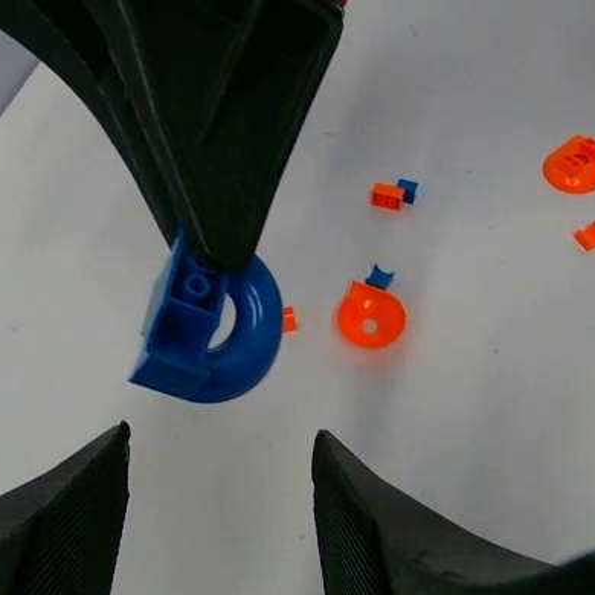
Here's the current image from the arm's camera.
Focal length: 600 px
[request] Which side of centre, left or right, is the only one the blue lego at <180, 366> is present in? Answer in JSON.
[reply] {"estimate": "left"}
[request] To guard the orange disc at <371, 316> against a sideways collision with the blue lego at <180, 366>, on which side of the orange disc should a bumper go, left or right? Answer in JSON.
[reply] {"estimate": "left"}
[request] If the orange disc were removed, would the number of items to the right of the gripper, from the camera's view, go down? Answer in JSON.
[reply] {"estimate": "yes"}
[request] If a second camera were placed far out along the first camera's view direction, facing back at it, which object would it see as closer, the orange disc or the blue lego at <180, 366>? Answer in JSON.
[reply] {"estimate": "the orange disc"}
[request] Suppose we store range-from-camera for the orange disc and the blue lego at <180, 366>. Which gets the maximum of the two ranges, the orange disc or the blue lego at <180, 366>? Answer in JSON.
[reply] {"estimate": "the orange disc"}
